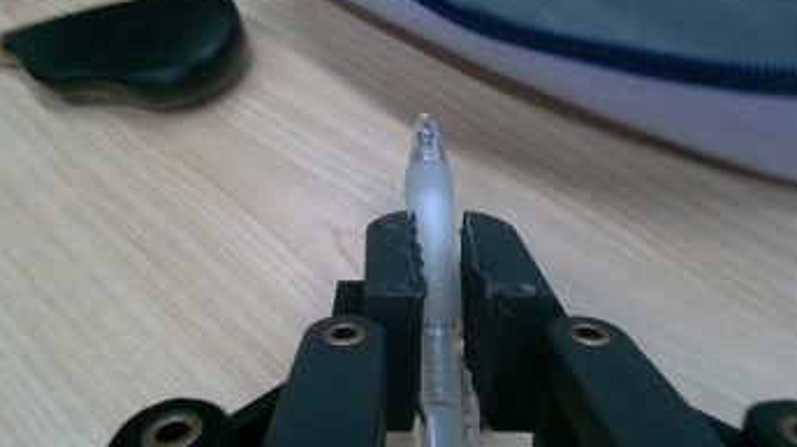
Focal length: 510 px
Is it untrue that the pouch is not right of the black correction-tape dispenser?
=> yes
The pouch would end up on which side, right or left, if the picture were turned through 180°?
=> left
